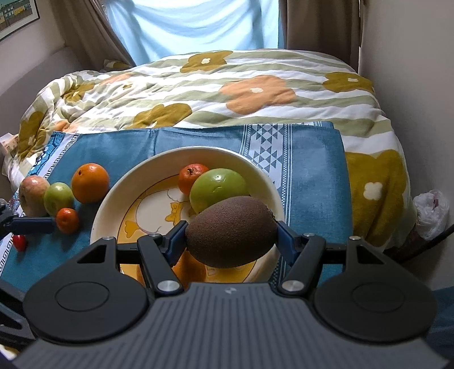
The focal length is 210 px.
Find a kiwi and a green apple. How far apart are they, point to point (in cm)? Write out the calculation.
Kiwi: pixel (231, 231), depth ≈ 11.5 cm
Green apple: pixel (218, 189), depth ≈ 18.5 cm
Gap across the image ≈ 2.2 cm
Depth gap = 18.5 - 11.5 = 7.0 cm
Distance = √(gap across the image² + depth gap²) = √(2.2² + 7.0²) = 7.3 cm
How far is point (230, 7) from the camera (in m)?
1.10
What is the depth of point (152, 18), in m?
1.19
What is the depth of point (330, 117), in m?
0.59
